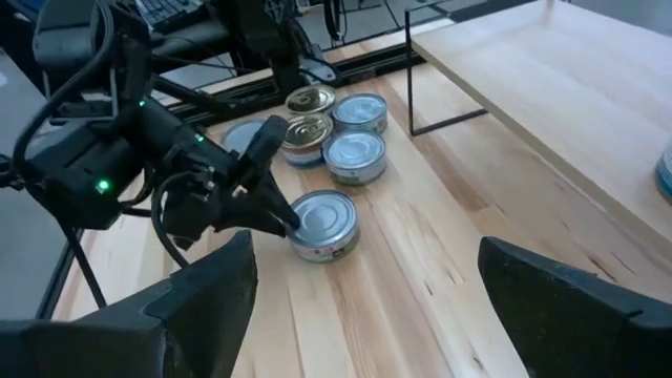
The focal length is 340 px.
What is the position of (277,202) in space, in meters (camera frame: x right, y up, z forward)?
(-0.068, -0.010, 0.364)

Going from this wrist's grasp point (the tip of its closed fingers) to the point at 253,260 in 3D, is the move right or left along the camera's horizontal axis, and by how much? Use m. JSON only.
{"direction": "left", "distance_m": 0.036}

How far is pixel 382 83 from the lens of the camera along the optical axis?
65.5 cm

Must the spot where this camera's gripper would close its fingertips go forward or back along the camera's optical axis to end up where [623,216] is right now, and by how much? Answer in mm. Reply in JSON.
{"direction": "forward", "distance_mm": 95}

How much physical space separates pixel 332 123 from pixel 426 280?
0.274 m

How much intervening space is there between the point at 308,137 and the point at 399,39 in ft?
1.350

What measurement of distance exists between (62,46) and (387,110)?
1.450 ft

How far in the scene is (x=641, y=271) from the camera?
1.041 ft

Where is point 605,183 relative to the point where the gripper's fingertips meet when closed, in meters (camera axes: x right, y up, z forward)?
(0.159, 0.024, 0.106)

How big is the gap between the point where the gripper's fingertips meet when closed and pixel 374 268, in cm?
26.9

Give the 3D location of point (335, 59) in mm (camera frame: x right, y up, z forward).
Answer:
(-12, 288, 732)

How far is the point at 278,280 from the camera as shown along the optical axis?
378 millimetres

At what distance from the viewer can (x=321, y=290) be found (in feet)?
1.184

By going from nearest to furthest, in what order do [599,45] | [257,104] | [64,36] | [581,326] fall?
[581,326] → [64,36] → [599,45] → [257,104]

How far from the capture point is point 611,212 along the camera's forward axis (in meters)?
0.211

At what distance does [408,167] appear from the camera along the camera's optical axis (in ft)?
1.552

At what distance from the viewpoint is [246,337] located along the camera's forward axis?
1.106 feet

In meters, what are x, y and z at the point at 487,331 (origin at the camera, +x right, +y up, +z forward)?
(0.132, -0.125, 0.303)

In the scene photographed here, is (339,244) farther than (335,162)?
No

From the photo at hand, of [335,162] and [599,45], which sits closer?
[599,45]

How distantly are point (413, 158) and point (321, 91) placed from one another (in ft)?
0.686

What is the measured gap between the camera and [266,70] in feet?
2.546

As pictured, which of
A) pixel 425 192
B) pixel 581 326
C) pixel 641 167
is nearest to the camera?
pixel 581 326

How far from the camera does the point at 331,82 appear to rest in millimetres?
651

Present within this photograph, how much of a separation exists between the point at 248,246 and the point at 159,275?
0.380 m

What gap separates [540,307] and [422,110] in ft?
1.712

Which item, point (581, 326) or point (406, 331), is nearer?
point (581, 326)
